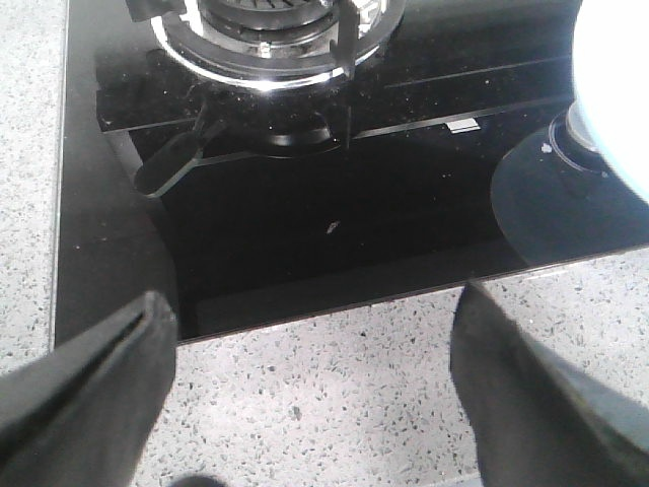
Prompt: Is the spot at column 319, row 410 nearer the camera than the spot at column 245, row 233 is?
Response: Yes.

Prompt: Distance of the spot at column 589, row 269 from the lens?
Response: Approx. 26.6 centimeters.

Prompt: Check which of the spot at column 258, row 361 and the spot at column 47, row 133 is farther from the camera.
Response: The spot at column 47, row 133.

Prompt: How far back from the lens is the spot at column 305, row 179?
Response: Approx. 29.1 centimeters.

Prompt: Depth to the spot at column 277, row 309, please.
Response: Approx. 25.0 centimeters.

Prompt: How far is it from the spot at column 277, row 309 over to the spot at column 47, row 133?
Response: Approx. 18.9 centimeters.

